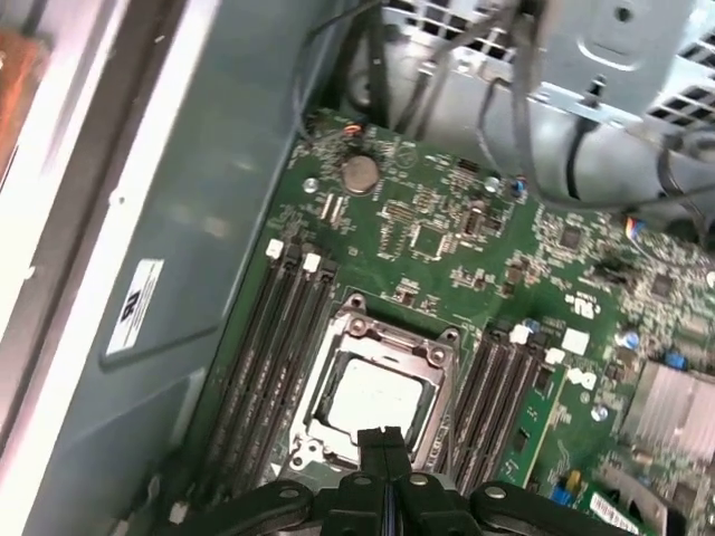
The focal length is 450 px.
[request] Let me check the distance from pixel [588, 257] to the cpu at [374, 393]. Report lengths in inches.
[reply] approx. 5.5 inches
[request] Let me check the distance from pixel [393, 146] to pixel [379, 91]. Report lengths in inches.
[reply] approx. 1.5 inches
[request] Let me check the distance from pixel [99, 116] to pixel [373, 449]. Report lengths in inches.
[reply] approx. 4.4 inches
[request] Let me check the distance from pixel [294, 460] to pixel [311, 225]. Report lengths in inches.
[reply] approx. 5.1 inches
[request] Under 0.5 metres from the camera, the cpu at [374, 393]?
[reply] yes
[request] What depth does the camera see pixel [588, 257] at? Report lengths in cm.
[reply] approx. 24.7 centimetres
